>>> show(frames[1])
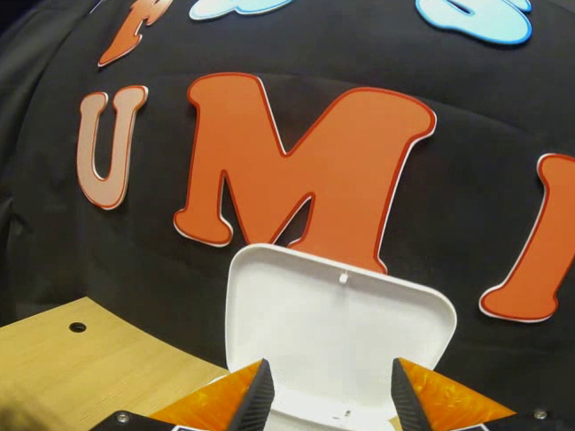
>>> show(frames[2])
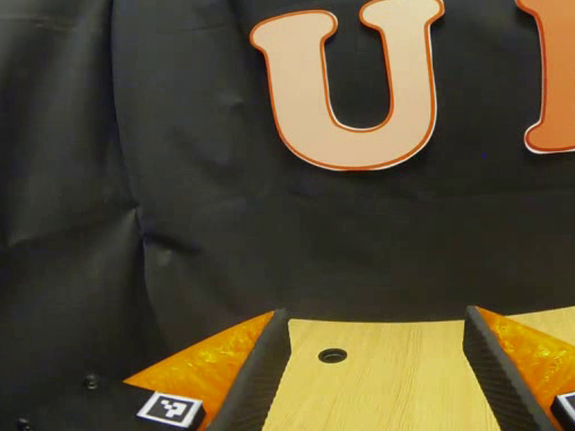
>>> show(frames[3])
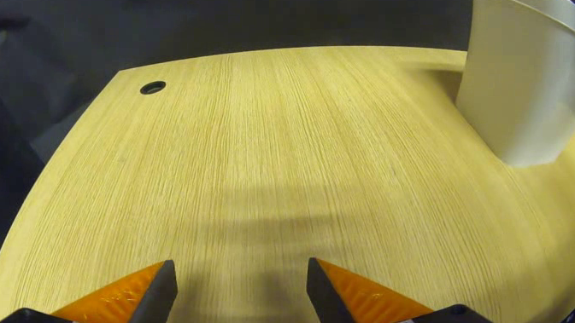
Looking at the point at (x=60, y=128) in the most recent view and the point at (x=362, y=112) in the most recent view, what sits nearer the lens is the point at (x=362, y=112) in the most recent view.
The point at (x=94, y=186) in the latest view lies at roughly 0.289 meters from the camera.
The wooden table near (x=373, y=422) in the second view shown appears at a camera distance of 0.473 meters.
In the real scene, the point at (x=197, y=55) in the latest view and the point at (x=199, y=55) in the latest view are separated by 0.004 meters, point to point.
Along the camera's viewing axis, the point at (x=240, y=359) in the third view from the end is 0.233 meters out.
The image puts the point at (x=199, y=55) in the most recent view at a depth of 0.536 meters.
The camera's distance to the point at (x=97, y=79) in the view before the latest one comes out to 0.636 meters.
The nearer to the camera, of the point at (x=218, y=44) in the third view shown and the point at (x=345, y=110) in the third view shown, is the point at (x=345, y=110) in the third view shown.
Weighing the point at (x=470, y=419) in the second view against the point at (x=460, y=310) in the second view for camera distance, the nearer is the point at (x=470, y=419) in the second view.
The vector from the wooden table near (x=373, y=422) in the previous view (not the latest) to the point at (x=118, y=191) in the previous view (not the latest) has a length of 0.680 meters.
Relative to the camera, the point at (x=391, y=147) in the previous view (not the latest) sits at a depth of 0.580 meters.
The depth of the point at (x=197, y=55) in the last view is 0.535 meters.
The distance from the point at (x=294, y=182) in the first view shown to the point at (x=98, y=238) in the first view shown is 0.530 meters.
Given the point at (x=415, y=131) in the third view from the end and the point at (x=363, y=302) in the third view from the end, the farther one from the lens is the point at (x=415, y=131) in the third view from the end.
